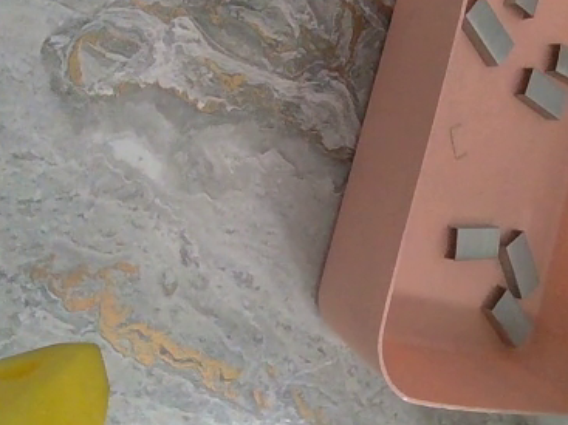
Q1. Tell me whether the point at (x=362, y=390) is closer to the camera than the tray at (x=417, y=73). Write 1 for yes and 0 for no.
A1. 0

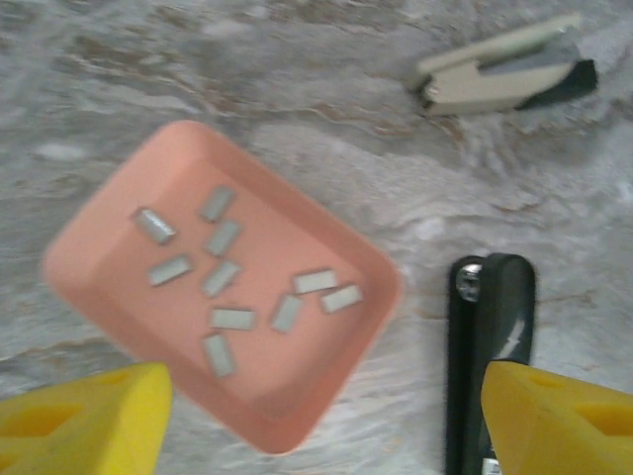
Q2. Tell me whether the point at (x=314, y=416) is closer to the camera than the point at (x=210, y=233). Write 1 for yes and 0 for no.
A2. 1

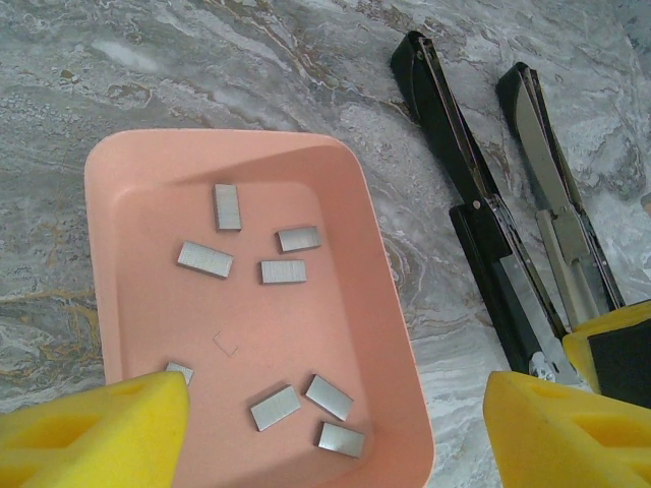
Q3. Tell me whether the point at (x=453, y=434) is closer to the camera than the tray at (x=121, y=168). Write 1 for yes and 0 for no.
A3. 0

